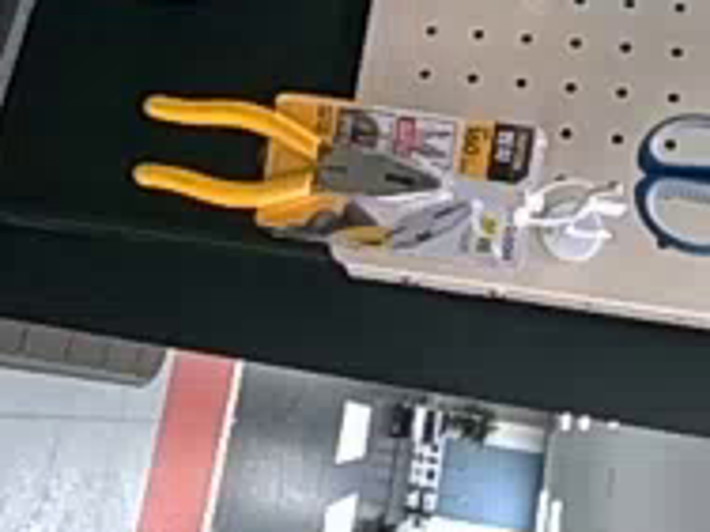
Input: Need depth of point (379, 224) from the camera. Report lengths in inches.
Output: Estimated at 15.7 in.
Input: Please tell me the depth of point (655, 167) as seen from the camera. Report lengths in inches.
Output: Somewhere near 15.1 in.
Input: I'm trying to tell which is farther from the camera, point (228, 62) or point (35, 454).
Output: Point (35, 454) lies farther out.
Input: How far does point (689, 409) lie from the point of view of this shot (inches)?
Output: It's about 18.7 in away.
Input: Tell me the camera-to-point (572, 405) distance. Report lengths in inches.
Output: 19.1 in.
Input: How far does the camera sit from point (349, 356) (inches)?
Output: About 19.9 in.
